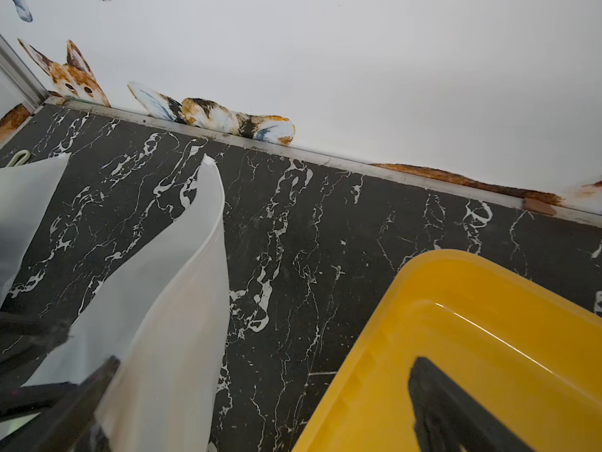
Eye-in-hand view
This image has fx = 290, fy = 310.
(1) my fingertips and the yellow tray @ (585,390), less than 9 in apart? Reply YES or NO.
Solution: NO.
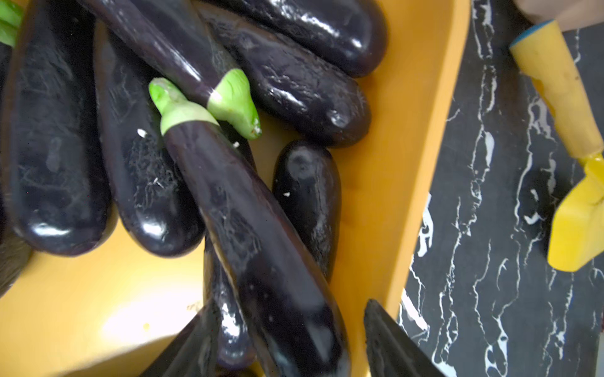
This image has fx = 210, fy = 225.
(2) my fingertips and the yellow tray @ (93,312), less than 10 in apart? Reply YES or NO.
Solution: YES.
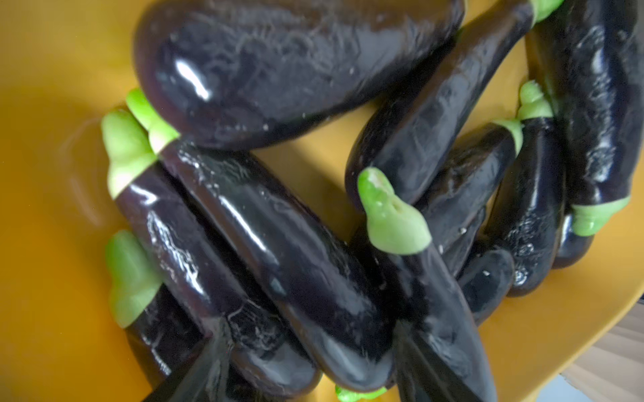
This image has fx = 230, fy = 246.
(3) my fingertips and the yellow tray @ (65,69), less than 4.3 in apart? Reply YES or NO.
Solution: NO.
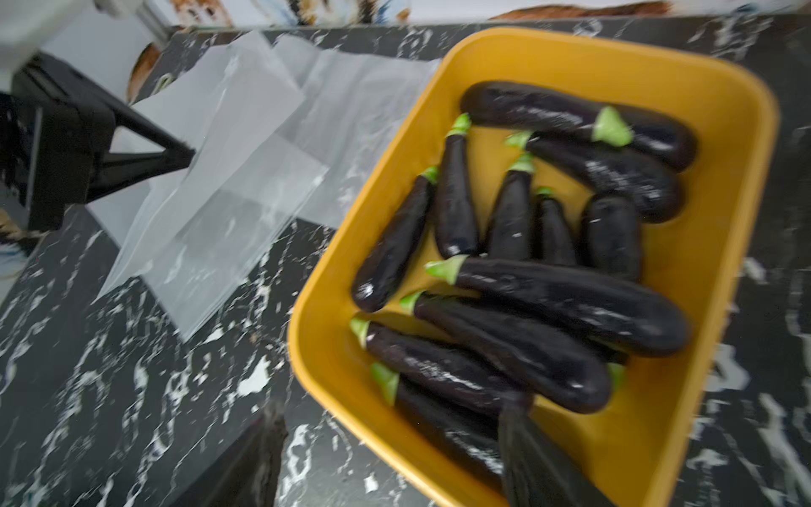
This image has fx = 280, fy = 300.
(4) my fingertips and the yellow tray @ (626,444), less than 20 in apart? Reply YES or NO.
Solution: YES.
